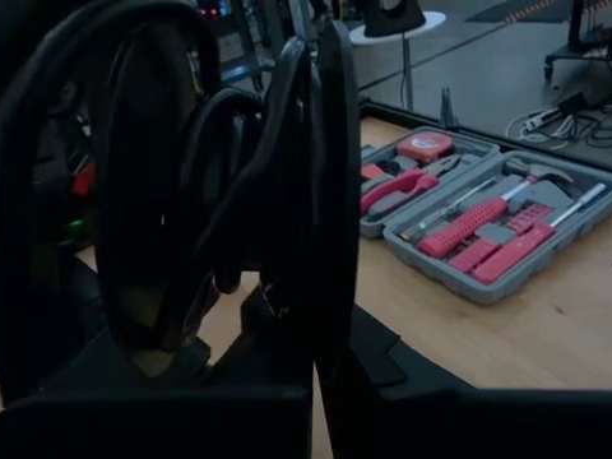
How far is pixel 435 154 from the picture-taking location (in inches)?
20.18

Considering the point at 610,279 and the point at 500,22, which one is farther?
the point at 500,22

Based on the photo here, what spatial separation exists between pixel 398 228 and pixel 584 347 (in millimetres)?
174

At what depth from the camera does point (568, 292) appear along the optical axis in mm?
342

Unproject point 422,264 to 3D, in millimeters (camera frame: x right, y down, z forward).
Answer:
(102, 31, 374)

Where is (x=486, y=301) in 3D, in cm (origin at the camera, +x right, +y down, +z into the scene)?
(14.2, 5.7, 33.7)

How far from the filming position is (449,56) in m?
3.45

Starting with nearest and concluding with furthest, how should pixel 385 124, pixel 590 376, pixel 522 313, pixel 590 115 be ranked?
pixel 590 376 → pixel 522 313 → pixel 385 124 → pixel 590 115

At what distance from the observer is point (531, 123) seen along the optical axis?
87.65 inches

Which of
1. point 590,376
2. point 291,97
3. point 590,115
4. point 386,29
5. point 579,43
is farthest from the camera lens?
point 579,43

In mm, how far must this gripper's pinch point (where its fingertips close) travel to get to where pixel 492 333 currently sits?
264

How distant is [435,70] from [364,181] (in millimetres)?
3106

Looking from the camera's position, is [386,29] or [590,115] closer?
[386,29]

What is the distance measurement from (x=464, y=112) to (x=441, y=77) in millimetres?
721

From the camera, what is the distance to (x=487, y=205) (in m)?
0.42

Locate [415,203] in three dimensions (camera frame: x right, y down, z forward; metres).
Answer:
(0.112, -0.027, 0.440)

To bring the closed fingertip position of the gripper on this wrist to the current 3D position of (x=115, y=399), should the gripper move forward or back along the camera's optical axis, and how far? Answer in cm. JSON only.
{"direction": "back", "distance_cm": 7.6}

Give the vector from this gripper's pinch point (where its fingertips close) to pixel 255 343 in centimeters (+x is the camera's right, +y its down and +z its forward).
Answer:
(-1.1, 0.1, -3.9)

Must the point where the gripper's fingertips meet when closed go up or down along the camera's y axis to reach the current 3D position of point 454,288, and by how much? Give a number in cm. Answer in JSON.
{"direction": "down", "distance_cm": 3.1}

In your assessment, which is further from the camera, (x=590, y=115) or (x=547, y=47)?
(x=547, y=47)

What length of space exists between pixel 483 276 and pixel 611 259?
114 millimetres

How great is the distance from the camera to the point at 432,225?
417 millimetres

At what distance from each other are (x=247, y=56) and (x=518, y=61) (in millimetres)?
1968

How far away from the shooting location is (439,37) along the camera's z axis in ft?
12.79

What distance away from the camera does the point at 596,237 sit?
385 millimetres

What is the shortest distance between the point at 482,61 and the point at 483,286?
332.6cm

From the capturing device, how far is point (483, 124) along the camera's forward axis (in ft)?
7.75
